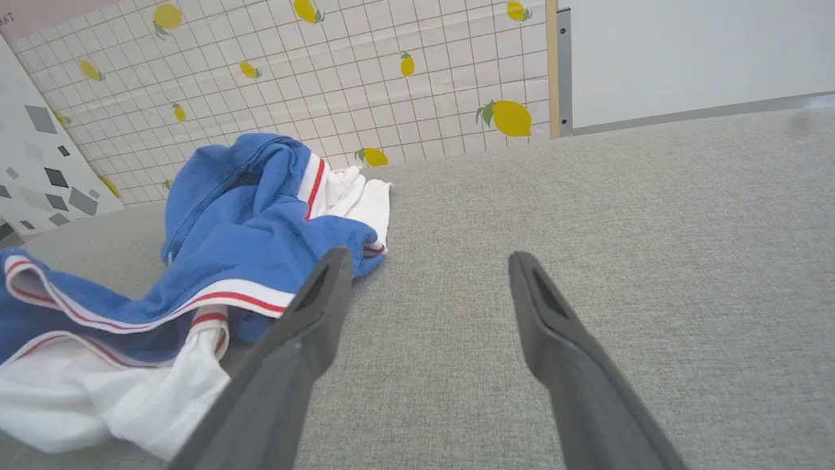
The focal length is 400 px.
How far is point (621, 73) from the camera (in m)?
0.965
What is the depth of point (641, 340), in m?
0.187
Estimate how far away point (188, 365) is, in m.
0.197
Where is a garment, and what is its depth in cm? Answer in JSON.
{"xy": [238, 242], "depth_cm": 24.2}
